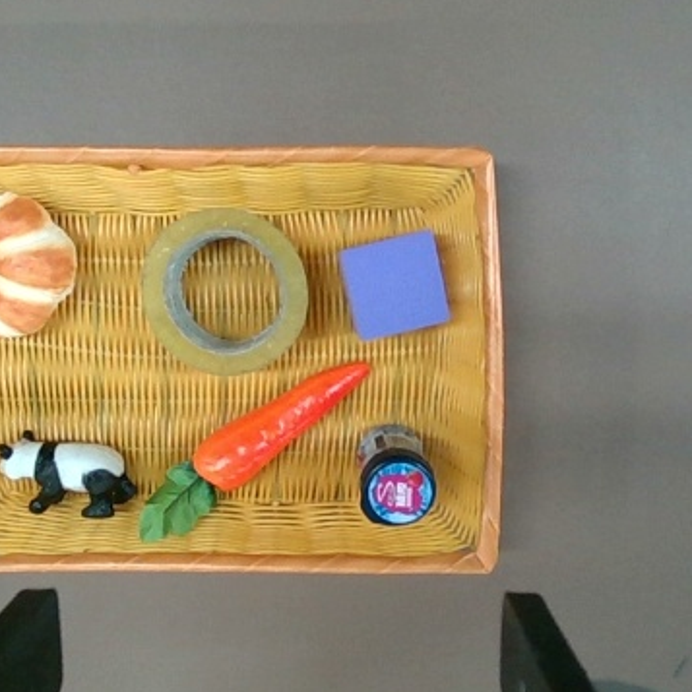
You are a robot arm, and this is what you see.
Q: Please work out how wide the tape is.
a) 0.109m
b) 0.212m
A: a
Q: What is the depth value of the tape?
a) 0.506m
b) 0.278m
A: a
